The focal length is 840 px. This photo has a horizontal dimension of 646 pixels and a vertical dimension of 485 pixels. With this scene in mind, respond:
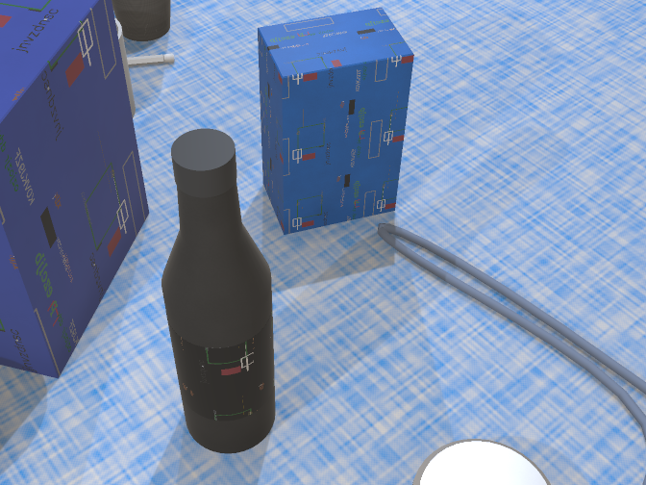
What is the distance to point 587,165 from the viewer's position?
0.74 metres

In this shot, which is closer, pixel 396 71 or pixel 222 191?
pixel 222 191

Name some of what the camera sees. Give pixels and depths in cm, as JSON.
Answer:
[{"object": "bottle", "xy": [218, 301], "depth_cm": 43.5}, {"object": "box", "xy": [23, 175], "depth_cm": 47.6}]

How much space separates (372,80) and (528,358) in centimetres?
22.3

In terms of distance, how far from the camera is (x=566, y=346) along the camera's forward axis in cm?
59.8

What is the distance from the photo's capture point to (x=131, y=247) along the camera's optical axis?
66.0cm

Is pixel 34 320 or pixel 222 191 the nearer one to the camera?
pixel 222 191

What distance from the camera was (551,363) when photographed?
1.957 ft

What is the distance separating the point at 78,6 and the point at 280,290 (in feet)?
0.81

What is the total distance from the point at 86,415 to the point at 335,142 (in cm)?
25.8

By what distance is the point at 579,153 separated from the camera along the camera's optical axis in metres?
0.75

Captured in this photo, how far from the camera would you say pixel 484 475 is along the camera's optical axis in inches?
19.61

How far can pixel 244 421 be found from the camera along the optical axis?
0.52 metres

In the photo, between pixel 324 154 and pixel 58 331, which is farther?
pixel 324 154

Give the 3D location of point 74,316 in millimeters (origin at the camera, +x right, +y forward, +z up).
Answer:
(-172, 581, -51)

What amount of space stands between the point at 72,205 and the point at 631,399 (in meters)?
0.39

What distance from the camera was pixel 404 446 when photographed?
0.55 meters

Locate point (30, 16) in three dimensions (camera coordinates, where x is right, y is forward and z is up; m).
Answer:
(-0.178, 0.510, 0.137)
